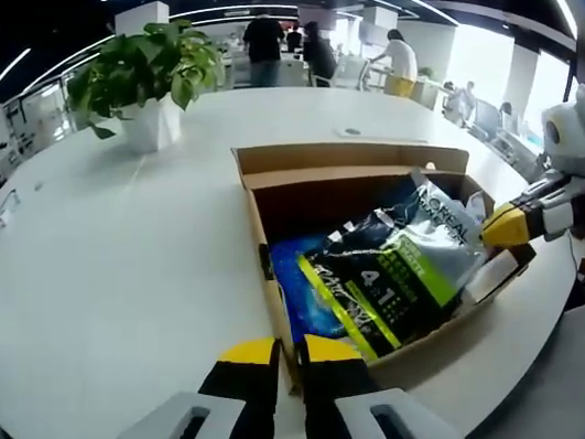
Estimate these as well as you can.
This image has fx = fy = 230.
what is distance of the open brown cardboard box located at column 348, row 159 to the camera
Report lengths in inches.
approximately 14.7 in
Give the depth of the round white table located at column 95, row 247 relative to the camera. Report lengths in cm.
approximately 24.5 cm
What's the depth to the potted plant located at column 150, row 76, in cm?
approximately 31.9 cm
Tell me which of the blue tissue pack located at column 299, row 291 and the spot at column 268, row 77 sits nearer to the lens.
the blue tissue pack located at column 299, row 291
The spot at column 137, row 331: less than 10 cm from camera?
no
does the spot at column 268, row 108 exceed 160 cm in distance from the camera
no
